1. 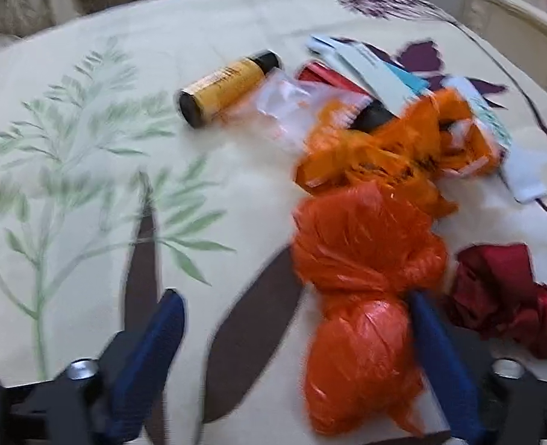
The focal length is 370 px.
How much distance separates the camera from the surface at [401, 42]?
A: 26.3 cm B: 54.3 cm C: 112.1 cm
A
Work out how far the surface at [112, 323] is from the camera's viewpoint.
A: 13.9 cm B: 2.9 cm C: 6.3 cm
A
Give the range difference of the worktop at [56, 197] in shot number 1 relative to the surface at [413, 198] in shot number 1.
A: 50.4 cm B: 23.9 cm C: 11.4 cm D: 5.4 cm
D
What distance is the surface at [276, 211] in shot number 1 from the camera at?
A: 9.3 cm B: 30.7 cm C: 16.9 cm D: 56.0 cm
C
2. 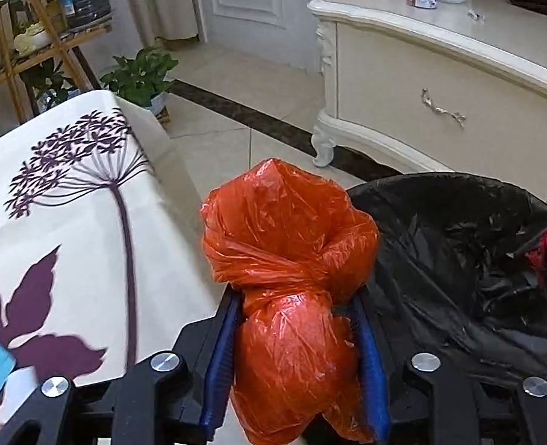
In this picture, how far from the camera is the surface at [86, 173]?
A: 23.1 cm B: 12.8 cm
A
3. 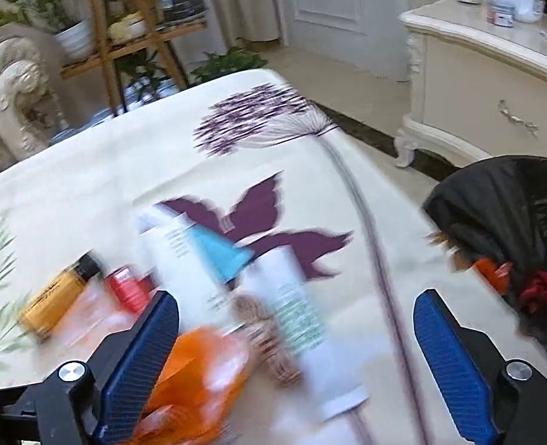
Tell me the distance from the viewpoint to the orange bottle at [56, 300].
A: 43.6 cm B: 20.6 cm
B
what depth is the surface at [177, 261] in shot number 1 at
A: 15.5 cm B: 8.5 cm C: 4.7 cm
A
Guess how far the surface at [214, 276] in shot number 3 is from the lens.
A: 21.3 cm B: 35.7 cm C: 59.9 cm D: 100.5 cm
A
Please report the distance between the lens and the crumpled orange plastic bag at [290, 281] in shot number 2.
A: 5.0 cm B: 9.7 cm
B
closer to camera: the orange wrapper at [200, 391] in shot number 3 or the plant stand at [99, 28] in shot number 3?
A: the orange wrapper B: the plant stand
A
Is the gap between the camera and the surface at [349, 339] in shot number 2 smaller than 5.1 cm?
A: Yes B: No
B
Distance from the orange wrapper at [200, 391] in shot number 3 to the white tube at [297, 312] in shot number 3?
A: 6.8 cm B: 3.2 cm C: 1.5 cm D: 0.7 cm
A
